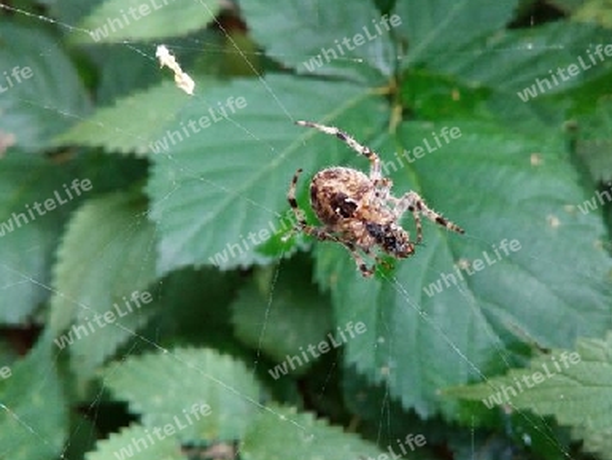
1. What distance is there between the green leaf at (466, 271) and the spider at (361, 207), in cm? A rough figure will do.
Approximately 3 centimetres.
2. What's the distance to the green leaf at (466, 271) from the camera position, in cm? A rough figure will do.
Looks like 19 centimetres.
3. Check: the spider nearer than 10 centimetres to camera? (Y/N)
N
4. Pixel (468, 21) is how far from the camera, in cm? A rough figure will do.
21 centimetres.
5. Range to pixel (286, 174), in cm? A rough figure will do.
That's 20 centimetres.
6. How far back from the lens is pixel (471, 226), in cm? A rough figure will do.
The depth is 19 centimetres.
